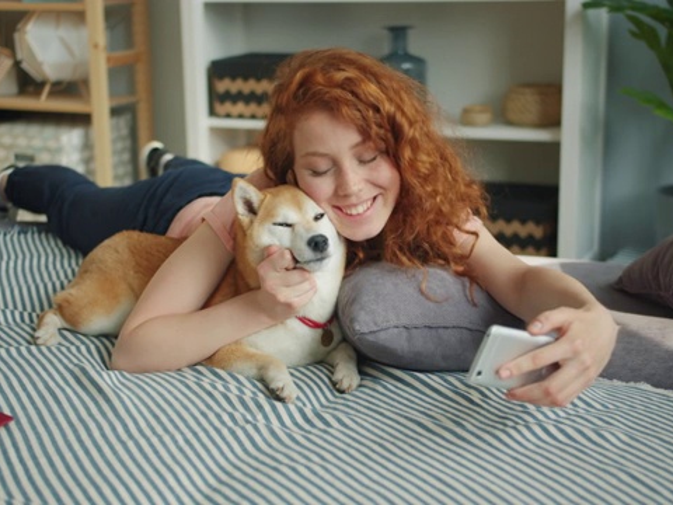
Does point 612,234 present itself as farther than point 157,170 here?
Yes

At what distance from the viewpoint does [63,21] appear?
10.6 feet

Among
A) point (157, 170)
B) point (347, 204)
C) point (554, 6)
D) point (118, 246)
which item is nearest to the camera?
point (347, 204)

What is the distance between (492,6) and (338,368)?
2.11 m

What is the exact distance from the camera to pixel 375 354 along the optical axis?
1.25 meters

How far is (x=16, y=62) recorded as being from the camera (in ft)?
11.5

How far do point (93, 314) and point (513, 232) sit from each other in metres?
1.71

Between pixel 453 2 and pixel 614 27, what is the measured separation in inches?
20.0

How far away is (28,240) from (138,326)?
0.86 metres

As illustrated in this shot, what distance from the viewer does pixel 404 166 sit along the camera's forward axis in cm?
126

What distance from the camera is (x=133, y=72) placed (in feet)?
11.5

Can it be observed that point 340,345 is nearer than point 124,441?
No

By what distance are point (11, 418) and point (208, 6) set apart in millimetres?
2301

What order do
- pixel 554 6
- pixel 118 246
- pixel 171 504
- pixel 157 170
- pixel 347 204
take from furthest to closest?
pixel 554 6
pixel 157 170
pixel 118 246
pixel 347 204
pixel 171 504

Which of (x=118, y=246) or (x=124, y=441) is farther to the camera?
(x=118, y=246)

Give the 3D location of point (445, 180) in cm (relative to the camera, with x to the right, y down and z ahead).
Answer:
(15, -10, 133)

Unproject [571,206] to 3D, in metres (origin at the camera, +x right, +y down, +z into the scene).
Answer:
(0.66, -0.13, 2.74)

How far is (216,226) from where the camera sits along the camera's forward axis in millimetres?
1309

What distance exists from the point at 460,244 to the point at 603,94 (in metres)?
1.78

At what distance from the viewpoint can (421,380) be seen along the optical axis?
1.21 m

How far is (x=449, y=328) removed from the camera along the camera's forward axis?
1240 mm

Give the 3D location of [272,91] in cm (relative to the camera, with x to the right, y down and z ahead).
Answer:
(-9, -22, 134)

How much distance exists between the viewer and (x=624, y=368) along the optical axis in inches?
50.4
